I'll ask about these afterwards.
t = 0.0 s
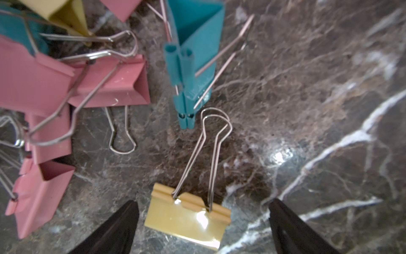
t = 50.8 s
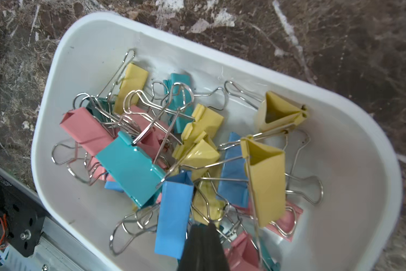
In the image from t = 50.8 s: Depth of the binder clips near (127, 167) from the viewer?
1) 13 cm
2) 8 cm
1)
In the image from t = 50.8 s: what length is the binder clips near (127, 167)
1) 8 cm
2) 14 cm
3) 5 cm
3)
